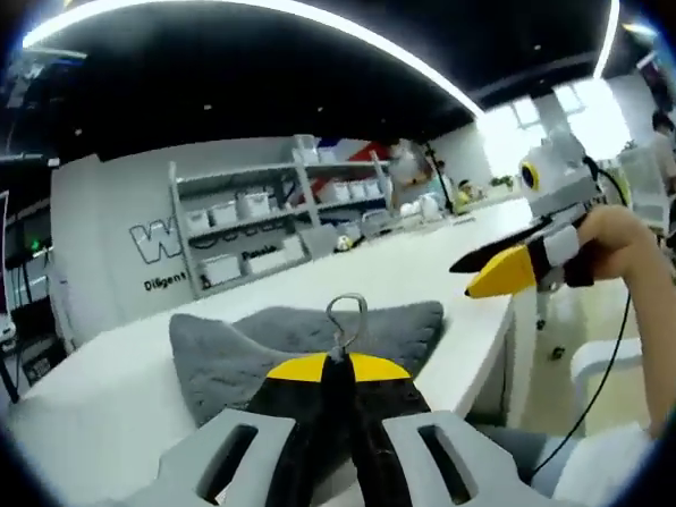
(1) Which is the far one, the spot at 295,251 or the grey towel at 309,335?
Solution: The spot at 295,251.
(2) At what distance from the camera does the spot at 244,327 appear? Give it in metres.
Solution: 0.366 metres.
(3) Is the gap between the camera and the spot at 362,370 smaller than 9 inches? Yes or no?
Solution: Yes.
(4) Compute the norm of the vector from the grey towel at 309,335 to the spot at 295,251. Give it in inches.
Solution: 103.0 inches.
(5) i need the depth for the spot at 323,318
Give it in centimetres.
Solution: 32.1 centimetres.
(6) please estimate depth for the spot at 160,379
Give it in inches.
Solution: 8.8 inches.
